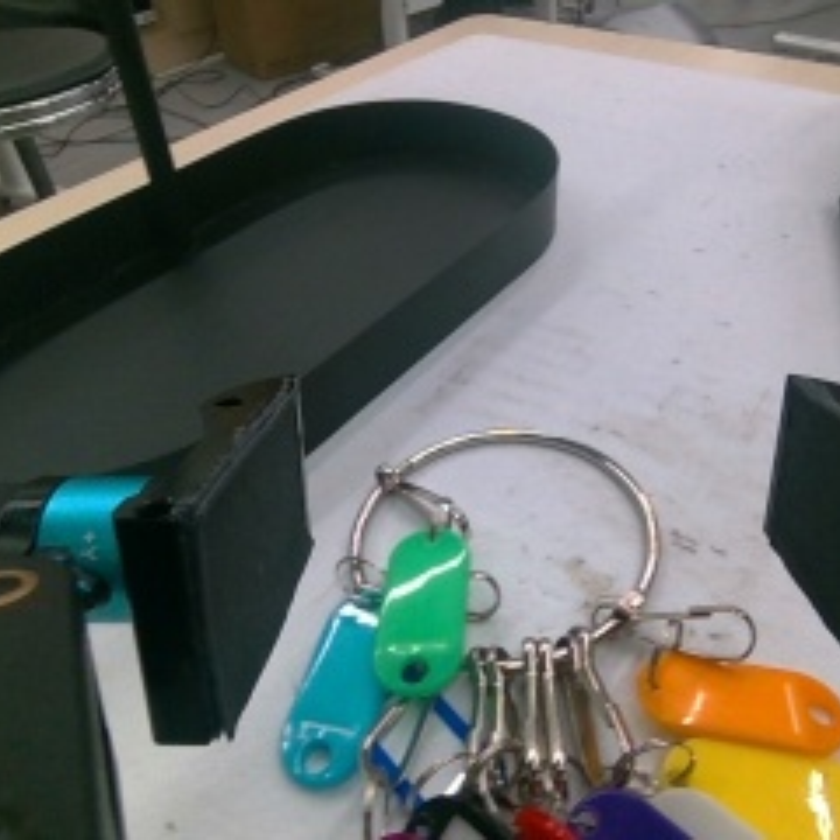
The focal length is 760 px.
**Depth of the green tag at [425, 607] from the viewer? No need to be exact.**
roughly 19 centimeters

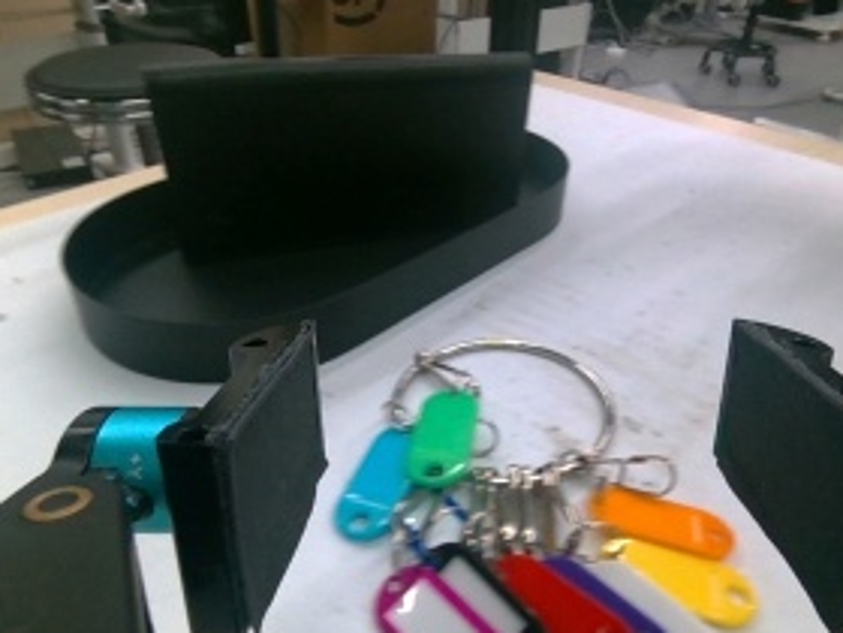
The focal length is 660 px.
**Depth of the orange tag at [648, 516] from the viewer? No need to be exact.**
roughly 21 centimeters

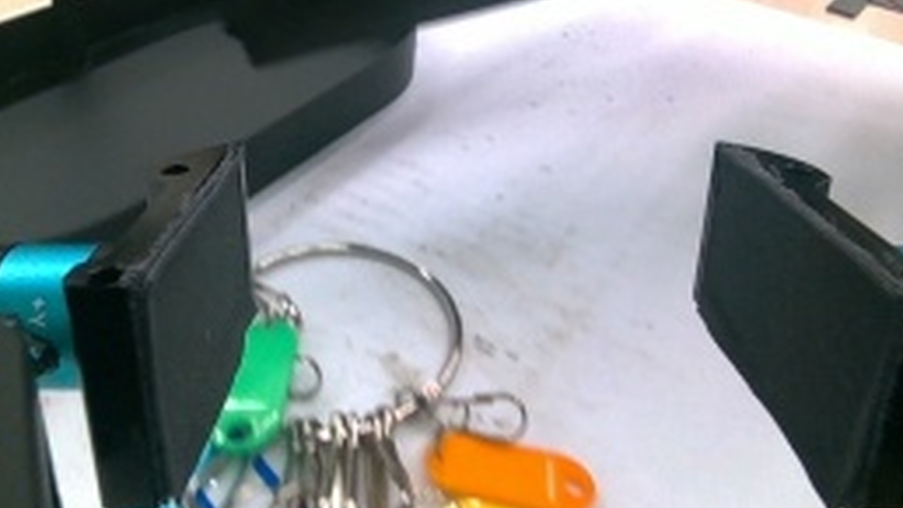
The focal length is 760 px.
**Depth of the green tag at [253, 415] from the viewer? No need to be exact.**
roughly 21 centimeters

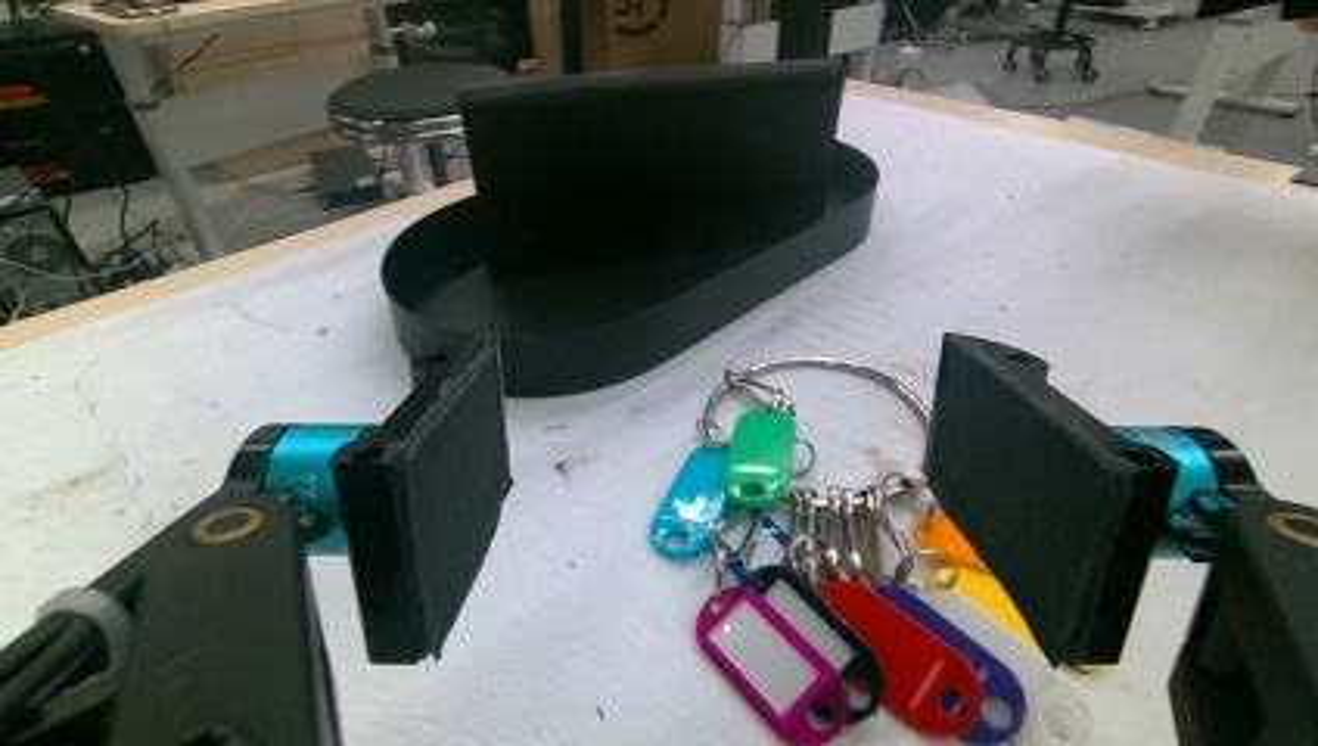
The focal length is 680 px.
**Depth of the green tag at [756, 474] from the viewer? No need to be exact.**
roughly 22 centimeters

